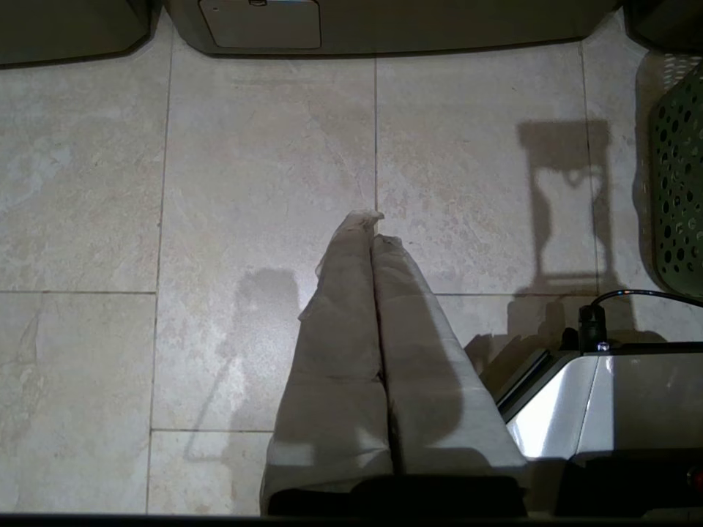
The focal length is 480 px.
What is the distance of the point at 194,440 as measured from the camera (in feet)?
2.187

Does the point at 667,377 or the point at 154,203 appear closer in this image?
the point at 667,377

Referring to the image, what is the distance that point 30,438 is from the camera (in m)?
0.657

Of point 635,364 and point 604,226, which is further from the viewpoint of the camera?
point 604,226

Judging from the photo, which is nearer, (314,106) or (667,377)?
(667,377)

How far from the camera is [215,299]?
69.9 centimetres

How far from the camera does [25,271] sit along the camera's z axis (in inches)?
27.21

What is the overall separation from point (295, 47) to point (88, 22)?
293 millimetres

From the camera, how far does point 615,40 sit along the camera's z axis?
0.781 meters

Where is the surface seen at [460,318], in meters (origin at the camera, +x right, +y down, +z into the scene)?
(0.161, 0.082, 0.716)

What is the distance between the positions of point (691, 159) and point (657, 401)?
0.355 meters

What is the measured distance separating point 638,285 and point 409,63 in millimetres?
486

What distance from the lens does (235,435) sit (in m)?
0.671

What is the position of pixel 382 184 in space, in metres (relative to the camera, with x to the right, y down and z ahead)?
(0.046, -0.122, 0.739)

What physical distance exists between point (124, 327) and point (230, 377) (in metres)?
0.175

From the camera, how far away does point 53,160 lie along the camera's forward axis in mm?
715

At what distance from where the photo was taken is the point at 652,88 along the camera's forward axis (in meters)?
0.771

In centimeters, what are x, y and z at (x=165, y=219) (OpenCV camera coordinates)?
(-28.4, -6.7, 71.2)

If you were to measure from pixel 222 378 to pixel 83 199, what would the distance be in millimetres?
349

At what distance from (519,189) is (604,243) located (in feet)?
0.489

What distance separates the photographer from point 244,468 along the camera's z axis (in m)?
0.665
